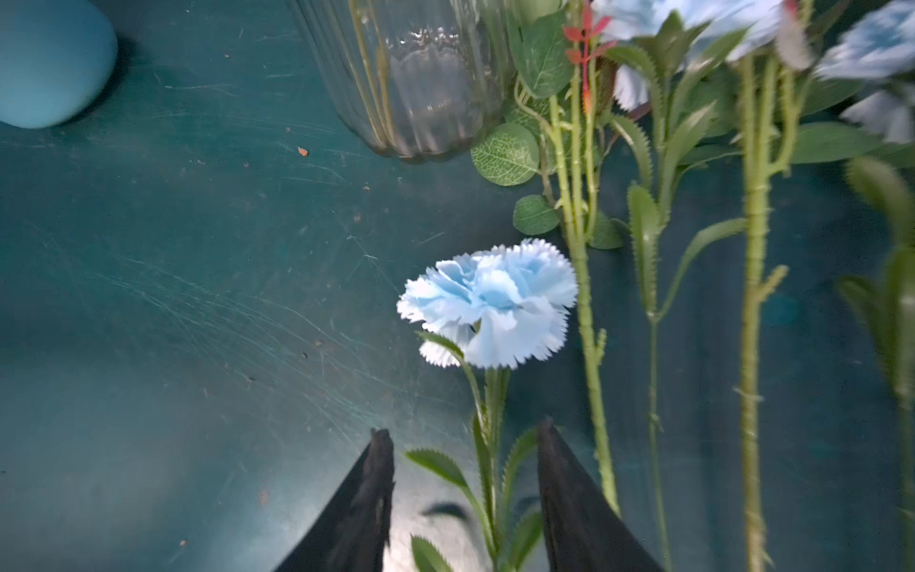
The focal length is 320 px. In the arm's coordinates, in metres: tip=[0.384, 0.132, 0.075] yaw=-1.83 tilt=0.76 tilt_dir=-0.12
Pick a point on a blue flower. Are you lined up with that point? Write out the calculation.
Blue flower: at (487, 303)
Spot straight below the gripper: (474, 425)
Error right in the picture ≈ 0.008 m
Error up in the picture ≈ 0.045 m
Picture right, in the arm's axes = (cos(yaw), sin(yaw)) = (cos(-1.83), sin(-1.83)) = (-0.256, -0.967)
Picture up, in the arm's axes = (-sin(yaw), cos(yaw)) = (0.967, -0.256)
Move = error right * picture right + error up * picture up = 0.008 * (-0.256, -0.967) + 0.045 * (0.967, -0.256) = (0.041, -0.019) m
Target = tip + move = (0.384, 0.132) + (0.041, -0.019) = (0.425, 0.113) m
Length of the move = sqrt(0.041^2 + (-0.019)^2) = 0.045 m
Lined up (within 0.02 m)? 0.045 >= 0.02, so no
